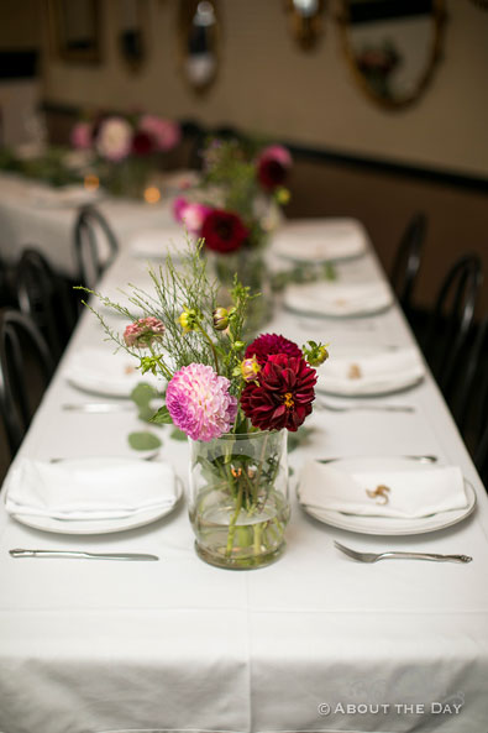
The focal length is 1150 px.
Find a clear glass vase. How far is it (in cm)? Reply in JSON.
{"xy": [240, 498], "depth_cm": 163.7}
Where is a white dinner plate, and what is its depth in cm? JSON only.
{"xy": [99, 523], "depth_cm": 173.2}
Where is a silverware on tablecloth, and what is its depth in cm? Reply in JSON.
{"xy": [80, 555], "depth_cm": 167.5}
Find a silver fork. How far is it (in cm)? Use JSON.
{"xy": [400, 555], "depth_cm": 167.3}
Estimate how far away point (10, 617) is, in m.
1.561
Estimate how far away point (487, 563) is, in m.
1.657
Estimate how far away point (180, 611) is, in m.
1.576
